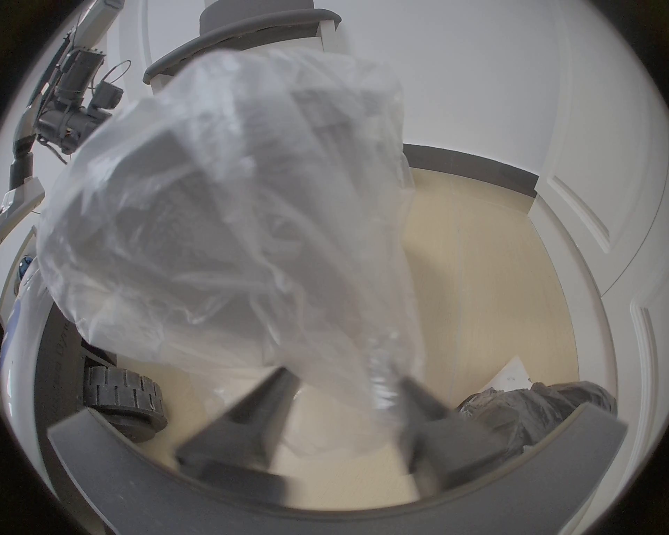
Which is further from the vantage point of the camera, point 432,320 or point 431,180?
point 431,180

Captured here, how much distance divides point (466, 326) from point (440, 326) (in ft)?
0.132

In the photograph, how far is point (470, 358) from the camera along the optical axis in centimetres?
18.5

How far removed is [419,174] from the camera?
0.594m

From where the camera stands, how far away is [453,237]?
1.128ft

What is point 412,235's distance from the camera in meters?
0.358

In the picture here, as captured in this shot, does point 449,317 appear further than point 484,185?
No

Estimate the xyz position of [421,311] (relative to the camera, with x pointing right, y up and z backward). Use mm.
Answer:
(126, -62, -244)

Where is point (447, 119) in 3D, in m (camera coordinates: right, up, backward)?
(0.404, 0.531, -0.458)

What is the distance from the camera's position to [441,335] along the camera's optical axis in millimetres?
214

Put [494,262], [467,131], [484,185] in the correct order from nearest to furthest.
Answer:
[494,262] → [467,131] → [484,185]

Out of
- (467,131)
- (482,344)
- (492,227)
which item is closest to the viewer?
(482,344)

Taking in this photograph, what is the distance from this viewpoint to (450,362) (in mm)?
188

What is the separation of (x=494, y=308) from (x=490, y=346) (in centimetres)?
6.9

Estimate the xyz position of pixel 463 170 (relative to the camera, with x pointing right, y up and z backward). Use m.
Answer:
(0.503, 0.384, -0.555)

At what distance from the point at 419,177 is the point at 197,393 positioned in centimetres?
81.3

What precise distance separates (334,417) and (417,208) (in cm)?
47.0

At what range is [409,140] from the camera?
58.1 cm

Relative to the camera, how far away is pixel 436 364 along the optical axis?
0.190 meters

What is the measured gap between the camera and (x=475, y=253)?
0.306 m

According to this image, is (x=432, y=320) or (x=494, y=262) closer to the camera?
(x=432, y=320)

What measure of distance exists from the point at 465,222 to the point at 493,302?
23.4 centimetres

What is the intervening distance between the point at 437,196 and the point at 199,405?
69.9 cm
